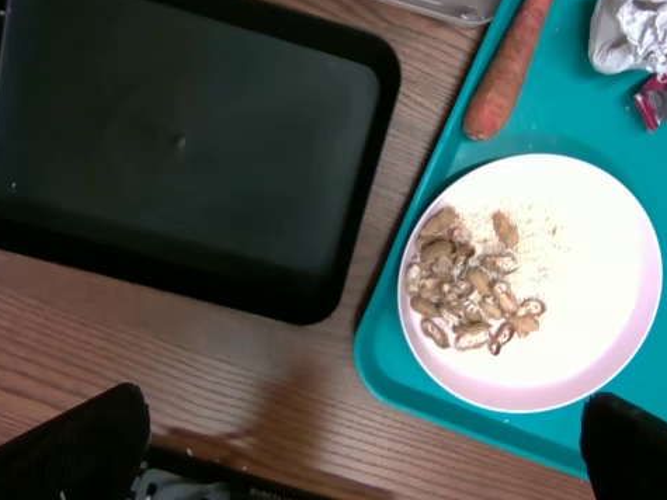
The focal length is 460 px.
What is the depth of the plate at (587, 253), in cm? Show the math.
Real span ~ 18.8 cm
Opposite edges: (433, 379), (625, 187)
Apparent span = sqrt((625 - 433)**2 + (379 - 187)**2) = 272 px
Depth = focal length * real span / apparent span = 460 * 18.8 / 272 = 31.8 cm
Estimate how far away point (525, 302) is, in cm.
33.1
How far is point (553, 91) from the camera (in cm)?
31.3
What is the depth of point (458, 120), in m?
0.306
